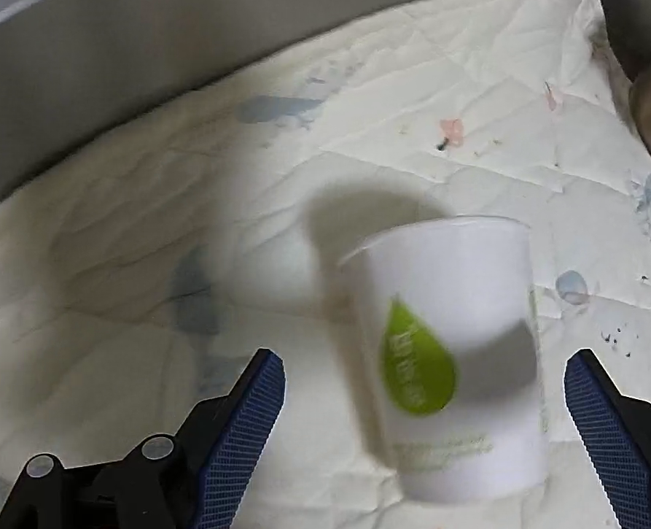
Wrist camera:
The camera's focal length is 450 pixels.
Between the quilted cloth seen at [130, 219] and the white paper cup seen at [458, 358], the one that lies farther from the camera is the quilted cloth.
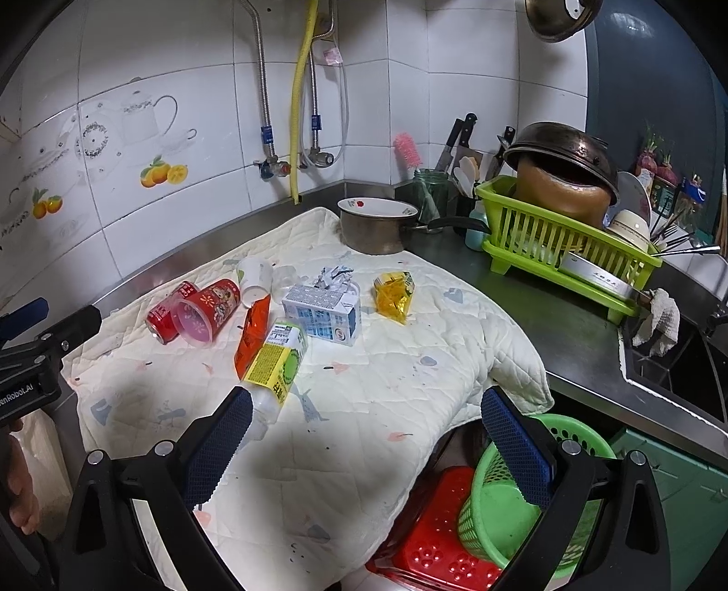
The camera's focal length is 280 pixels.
Between the bottle seen at [273, 365] and the green basket seen at [516, 502], the one that lies farther from the camera is the green basket.
